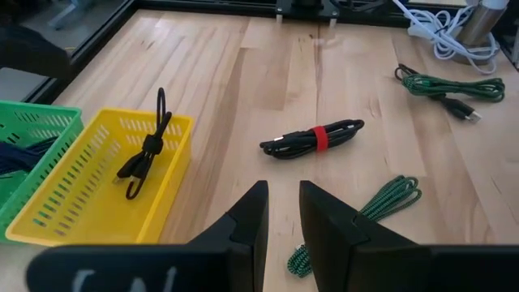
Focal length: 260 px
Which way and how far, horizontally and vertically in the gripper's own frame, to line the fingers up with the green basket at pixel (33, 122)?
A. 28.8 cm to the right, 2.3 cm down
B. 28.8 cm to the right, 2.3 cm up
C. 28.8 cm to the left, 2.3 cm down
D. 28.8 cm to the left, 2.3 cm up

C.

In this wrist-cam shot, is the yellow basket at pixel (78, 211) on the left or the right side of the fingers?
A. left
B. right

A.

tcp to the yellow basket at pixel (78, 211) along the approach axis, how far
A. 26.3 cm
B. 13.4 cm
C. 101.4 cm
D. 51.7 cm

B.

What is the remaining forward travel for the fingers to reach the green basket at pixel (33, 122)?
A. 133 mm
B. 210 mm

B.

